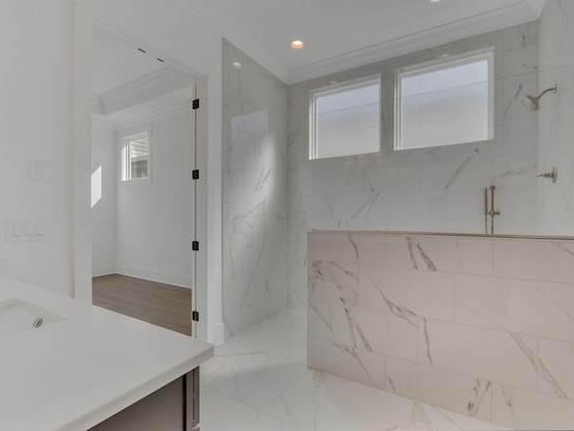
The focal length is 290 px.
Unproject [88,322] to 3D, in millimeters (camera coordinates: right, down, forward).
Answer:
(-529, 285, 794)

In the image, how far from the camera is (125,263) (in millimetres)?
4962

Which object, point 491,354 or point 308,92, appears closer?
point 491,354

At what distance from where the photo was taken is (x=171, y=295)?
12.7 feet

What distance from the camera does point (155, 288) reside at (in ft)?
13.7

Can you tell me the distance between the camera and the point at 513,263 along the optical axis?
1.37 meters

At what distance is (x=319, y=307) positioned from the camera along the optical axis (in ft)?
6.63

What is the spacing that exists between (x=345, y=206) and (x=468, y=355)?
1216 mm

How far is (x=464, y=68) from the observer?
7.52 ft

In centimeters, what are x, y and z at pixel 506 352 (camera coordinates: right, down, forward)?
(107, 66, 138)

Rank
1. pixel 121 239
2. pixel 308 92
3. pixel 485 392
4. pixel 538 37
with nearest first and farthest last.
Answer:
pixel 485 392 → pixel 538 37 → pixel 308 92 → pixel 121 239

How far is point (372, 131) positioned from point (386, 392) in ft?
5.91

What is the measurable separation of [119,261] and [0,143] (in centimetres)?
423

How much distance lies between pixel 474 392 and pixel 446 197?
1136 mm

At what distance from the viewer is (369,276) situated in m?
1.82

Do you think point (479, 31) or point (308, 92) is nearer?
point (479, 31)

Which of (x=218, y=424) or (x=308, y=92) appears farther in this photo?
(x=308, y=92)

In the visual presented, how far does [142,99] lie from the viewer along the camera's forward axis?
154 inches

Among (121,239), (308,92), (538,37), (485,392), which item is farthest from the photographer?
(121,239)

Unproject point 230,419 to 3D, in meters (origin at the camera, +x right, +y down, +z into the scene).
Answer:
(-0.30, 1.08, 1.55)

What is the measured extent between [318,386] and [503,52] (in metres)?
2.87

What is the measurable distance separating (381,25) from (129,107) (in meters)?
3.43

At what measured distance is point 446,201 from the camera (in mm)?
1909
